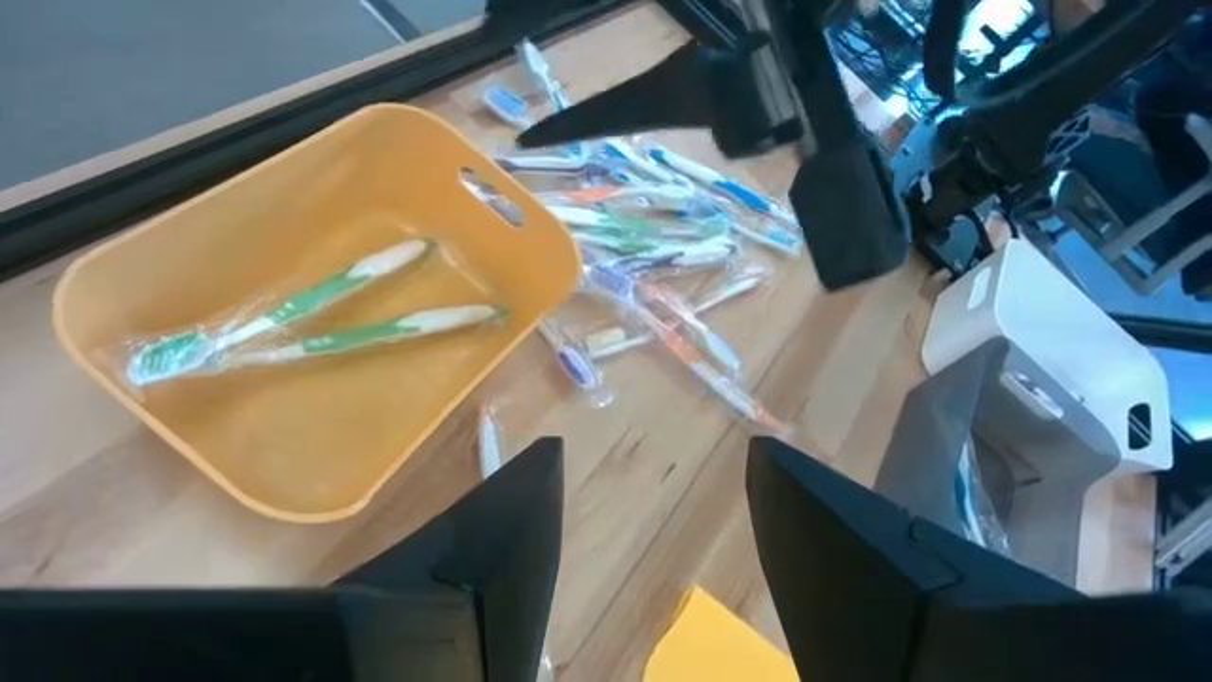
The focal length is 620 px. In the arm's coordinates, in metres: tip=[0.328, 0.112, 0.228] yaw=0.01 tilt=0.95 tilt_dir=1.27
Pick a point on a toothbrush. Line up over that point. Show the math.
Toothbrush: pixel (182, 351)
Spot straight below the gripper: (441, 619)
Gap right in the picture: about -0.132 m
Gap up in the picture: about 0.092 m
Picture right, in the arm's axes = (cos(yaw), sin(yaw)) = (cos(0.01), sin(0.01)) = (1.000, 0.010)
Picture up, in the arm's axes = (-sin(yaw), cos(yaw)) = (-0.010, 1.000)
Move = gap right * picture right + gap up * picture up = -0.132 * (1.000, 0.010) + 0.092 * (-0.010, 1.000) = (-0.133, 0.091) m
New position = tip + move = (0.328, 0.112) + (-0.133, 0.091) = (0.195, 0.203) m
Length of the move = sqrt((-0.133)^2 + 0.091^2) = 0.161 m
Lined up to begin with (within 0.02 m)? 0.161 >= 0.02, so no
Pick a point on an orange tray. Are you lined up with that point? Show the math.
Orange tray: pixel (300, 432)
Spot straight below the gripper: (441, 619)
Gap right in the picture: about -0.084 m
Gap up in the picture: about 0.082 m
Picture right, in the arm's axes = (cos(yaw), sin(yaw)) = (cos(0.01), sin(0.01)) = (1.000, 0.010)
Picture up, in the arm's axes = (-sin(yaw), cos(yaw)) = (-0.010, 1.000)
Move = gap right * picture right + gap up * picture up = -0.084 * (1.000, 0.010) + 0.082 * (-0.010, 1.000) = (-0.085, 0.081) m
New position = tip + move = (0.328, 0.112) + (-0.085, 0.081) = (0.243, 0.193) m
Length of the move = sqrt((-0.085)^2 + 0.081^2) = 0.117 m
Lined up (within 0.02 m)? 0.117 >= 0.02, so no
